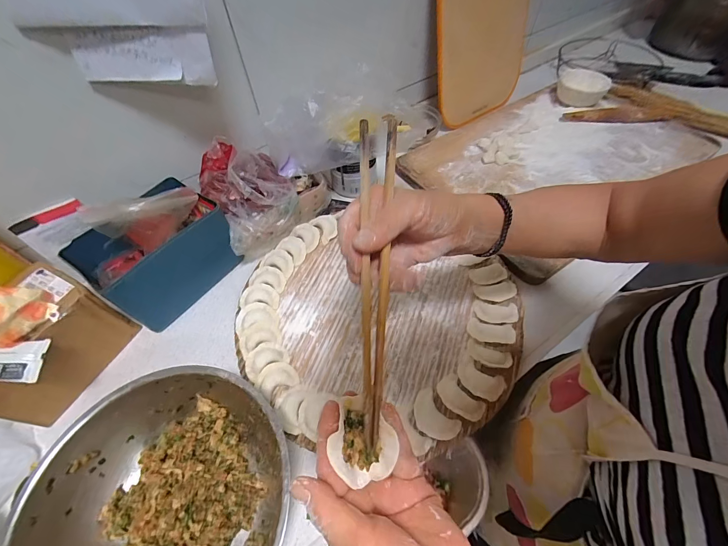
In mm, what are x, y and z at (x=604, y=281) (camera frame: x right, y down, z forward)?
(401, 14, 545)

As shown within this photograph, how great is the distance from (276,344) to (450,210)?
33.1 cm

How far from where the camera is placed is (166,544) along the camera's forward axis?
13.79 inches

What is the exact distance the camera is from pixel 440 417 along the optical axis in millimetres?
413

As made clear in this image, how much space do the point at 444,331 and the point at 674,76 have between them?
99.9cm

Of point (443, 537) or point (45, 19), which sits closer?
point (443, 537)

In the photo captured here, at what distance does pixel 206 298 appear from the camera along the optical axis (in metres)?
0.563

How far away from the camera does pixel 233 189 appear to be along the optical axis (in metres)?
0.535

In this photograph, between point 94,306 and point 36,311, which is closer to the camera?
point 36,311

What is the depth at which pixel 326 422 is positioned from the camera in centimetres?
22.2

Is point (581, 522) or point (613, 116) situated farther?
point (613, 116)

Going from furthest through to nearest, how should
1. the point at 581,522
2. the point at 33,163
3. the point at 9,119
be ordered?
the point at 33,163, the point at 9,119, the point at 581,522

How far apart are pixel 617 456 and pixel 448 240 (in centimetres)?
19.6

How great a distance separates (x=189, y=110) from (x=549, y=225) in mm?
580

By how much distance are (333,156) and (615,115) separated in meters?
0.690

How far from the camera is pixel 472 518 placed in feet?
1.381

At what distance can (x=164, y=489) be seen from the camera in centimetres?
36.7

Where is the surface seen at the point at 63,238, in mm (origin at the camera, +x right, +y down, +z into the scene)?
(-493, -56, 534)

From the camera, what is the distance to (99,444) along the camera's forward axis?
38.6 centimetres

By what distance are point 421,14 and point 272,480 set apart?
79.8cm

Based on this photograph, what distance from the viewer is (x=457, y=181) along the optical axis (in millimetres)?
673

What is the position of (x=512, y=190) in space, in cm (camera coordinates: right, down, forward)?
(29.8, -16.5, 65.4)

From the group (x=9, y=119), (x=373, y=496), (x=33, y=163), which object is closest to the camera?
(x=373, y=496)
